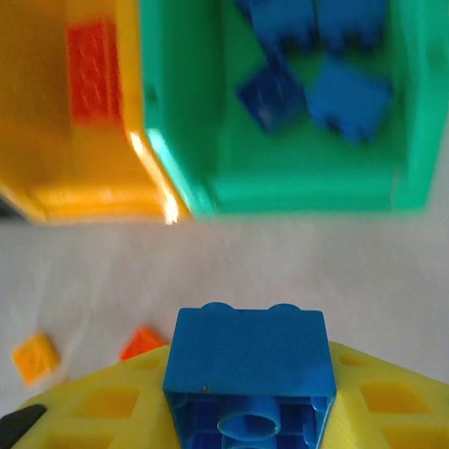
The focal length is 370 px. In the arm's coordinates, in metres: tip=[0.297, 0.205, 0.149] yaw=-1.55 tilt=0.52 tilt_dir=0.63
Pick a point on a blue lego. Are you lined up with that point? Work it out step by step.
Blue lego: at (250, 383)
Where the gripper would land: (248, 364)
Offset right in the image ≈ 0.008 m
Offset up in the image ≈ 0.007 m (as if seen from straight overhead; perspective puts the point's pixel below the landing spot)
Image right, in the arm's axes = (cos(yaw), sin(yaw)) = (cos(-1.55), sin(-1.55)) = (0.021, -1.000)
Image up, in the arm's axes = (-sin(yaw), cos(yaw)) = (1.000, 0.021)
Move = offset right * image right + offset up * image up = 0.008 * (0.021, -1.000) + 0.007 * (1.000, 0.021) = (0.007, -0.008) m
New position = tip + move = (0.297, 0.205) + (0.007, -0.008) = (0.304, 0.197) m
Length of the move = sqrt(0.007^2 + (-0.008)^2) = 0.011 m
Lined up (within 0.02 m)? 0.011 < 0.02, so yes
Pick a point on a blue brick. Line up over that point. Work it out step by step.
Blue brick: at (272, 95)
Where the gripper would land: (248, 364)
Offset right in the image ≈ -0.020 m (as if seen from straight overhead; perspective puts the point's pixel right of the landing spot)
Offset up in the image ≈ 0.100 m
Image right, in the arm's axes = (cos(yaw), sin(yaw)) = (cos(-1.55), sin(-1.55)) = (0.021, -1.000)
Image up, in the arm's axes = (-sin(yaw), cos(yaw)) = (1.000, 0.021)
Move = offset right * image right + offset up * image up = -0.020 * (0.021, -1.000) + 0.100 * (1.000, 0.021) = (0.100, 0.022) m
New position = tip + move = (0.297, 0.205) + (0.100, 0.022) = (0.397, 0.227) m
Length of the move = sqrt(0.100^2 + 0.022^2) = 0.102 m
Lined up to begin with (within 0.02 m)? 0.102 >= 0.02, so no
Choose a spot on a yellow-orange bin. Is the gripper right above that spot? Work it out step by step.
Yellow-orange bin: at (58, 168)
Where the gripper would land: (248, 364)
Offset right in the image ≈ -0.176 m
Offset up in the image ≈ 0.070 m
Image right, in the arm's axes = (cos(yaw), sin(yaw)) = (cos(-1.55), sin(-1.55)) = (0.021, -1.000)
Image up, in the arm's axes = (-sin(yaw), cos(yaw)) = (1.000, 0.021)
Move = offset right * image right + offset up * image up = -0.176 * (0.021, -1.000) + 0.070 * (1.000, 0.021) = (0.066, 0.177) m
New position = tip + move = (0.297, 0.205) + (0.066, 0.177) = (0.363, 0.382) m
Length of the move = sqrt(0.066^2 + 0.177^2) = 0.189 m
Lined up (within 0.02 m)? 0.189 >= 0.02, so no
